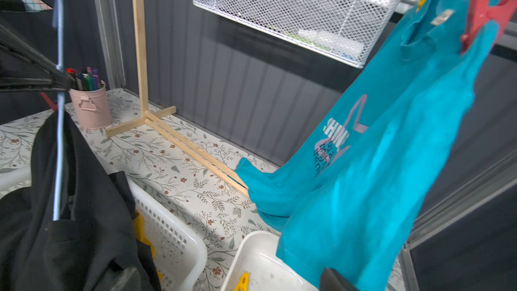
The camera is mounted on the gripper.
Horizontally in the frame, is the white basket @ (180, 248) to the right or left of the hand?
left
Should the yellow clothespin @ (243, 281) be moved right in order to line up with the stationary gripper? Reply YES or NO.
NO
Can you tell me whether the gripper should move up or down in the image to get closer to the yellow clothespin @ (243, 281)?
down
